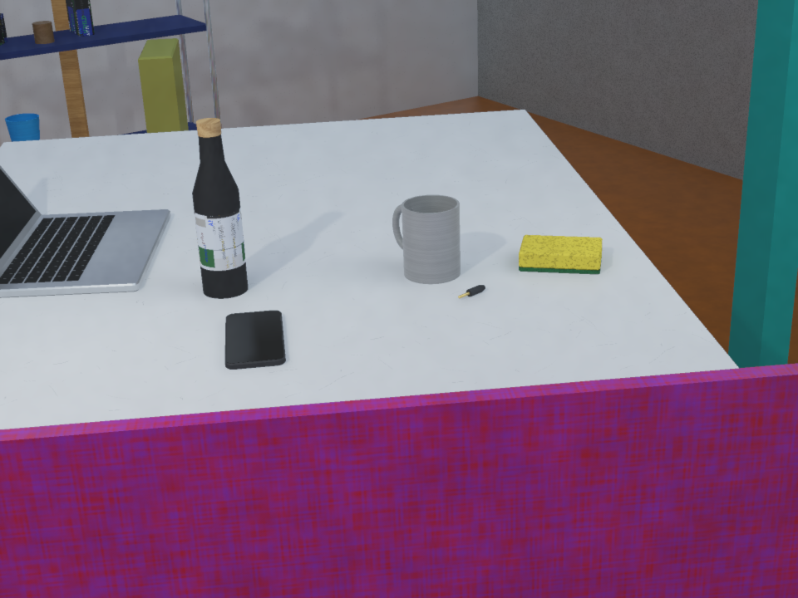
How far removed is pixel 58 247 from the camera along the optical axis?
5.588 feet

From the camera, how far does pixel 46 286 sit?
1569 mm

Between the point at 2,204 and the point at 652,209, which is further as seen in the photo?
the point at 652,209

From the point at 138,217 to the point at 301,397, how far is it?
652 mm

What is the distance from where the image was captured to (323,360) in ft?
4.470

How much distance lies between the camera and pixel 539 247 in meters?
1.588

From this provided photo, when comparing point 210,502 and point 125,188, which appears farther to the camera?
point 125,188

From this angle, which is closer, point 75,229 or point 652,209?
point 75,229

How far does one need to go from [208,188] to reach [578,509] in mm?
673

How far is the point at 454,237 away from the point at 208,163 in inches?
13.12

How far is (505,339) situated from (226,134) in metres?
1.064

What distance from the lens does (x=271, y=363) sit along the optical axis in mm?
1349

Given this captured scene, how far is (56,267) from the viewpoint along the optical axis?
5.334 ft

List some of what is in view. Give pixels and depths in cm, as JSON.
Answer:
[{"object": "bottle", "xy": [218, 218], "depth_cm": 149.3}, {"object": "phone", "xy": [254, 340], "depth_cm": 139.9}]

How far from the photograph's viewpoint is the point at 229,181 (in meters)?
1.493

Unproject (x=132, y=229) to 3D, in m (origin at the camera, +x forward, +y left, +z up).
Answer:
(1.761, 0.400, 0.104)

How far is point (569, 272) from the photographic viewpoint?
1.573 m

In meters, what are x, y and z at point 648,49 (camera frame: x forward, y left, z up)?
(4.748, -1.011, 1.011)
